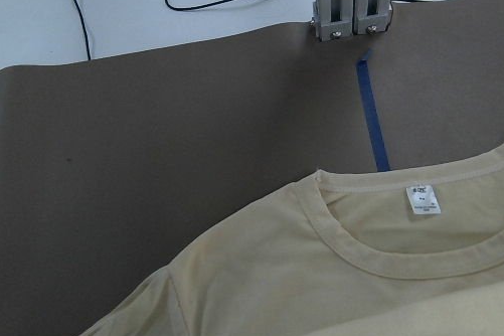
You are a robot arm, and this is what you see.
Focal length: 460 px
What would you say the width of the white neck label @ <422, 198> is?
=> Approximately 20 mm.
